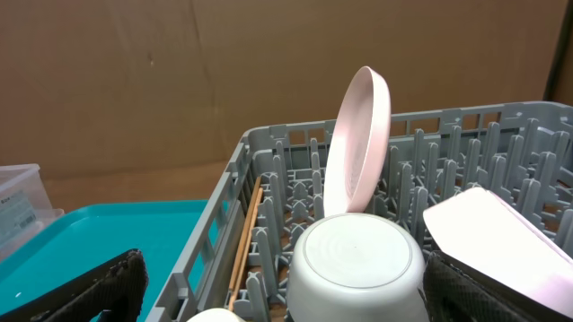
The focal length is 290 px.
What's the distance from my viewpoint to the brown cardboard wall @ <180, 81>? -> Approx. 56.4 cm
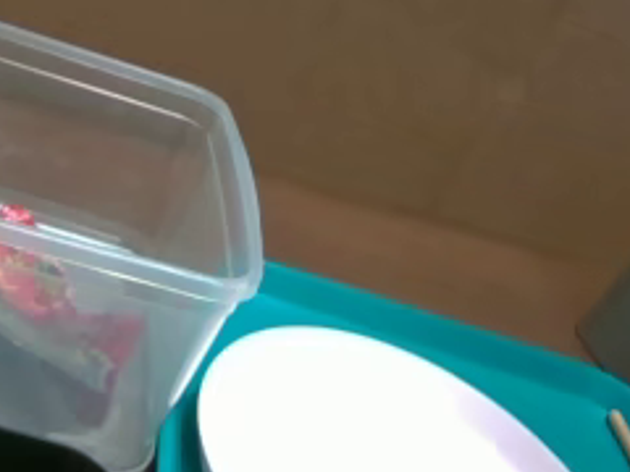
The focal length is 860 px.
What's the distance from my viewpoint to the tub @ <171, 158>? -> Approx. 43.0 cm
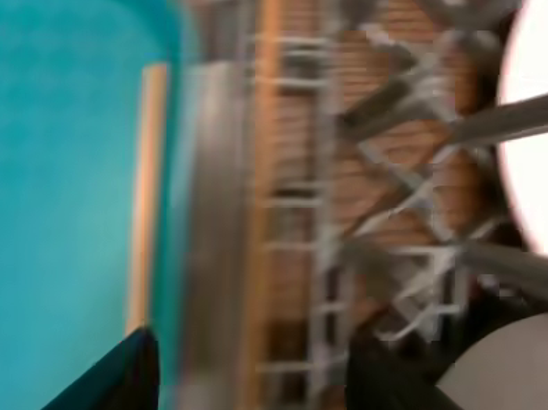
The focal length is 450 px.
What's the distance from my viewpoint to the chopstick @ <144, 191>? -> Approx. 20.0 cm
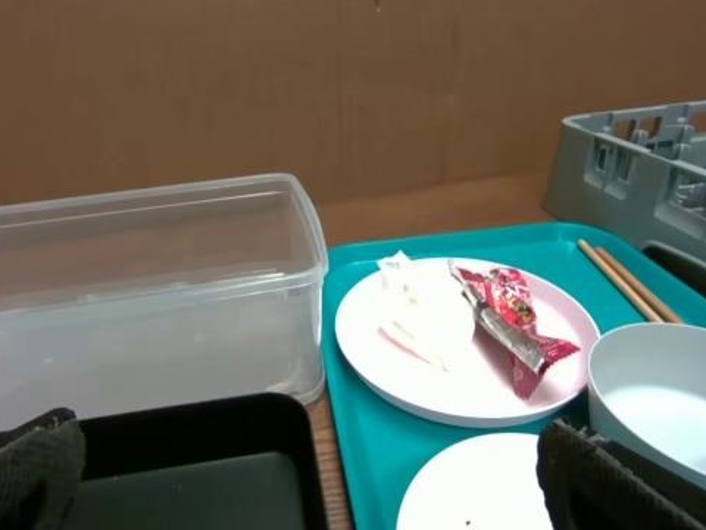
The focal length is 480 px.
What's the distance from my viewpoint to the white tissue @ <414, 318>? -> Approx. 36.6 cm
